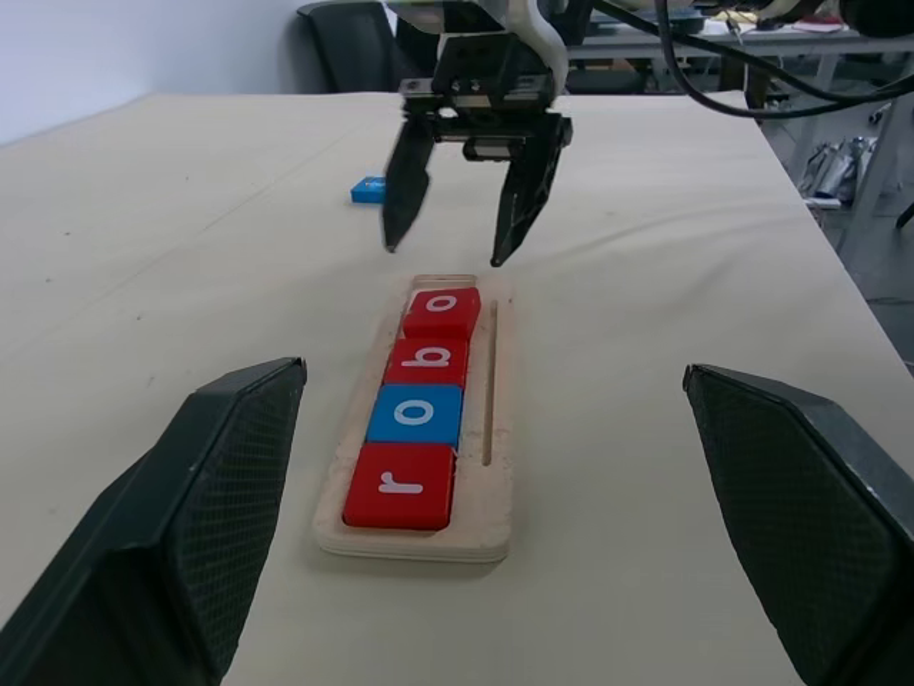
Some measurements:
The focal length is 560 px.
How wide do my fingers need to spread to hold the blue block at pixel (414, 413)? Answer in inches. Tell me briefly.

Roughly 1.3 inches.

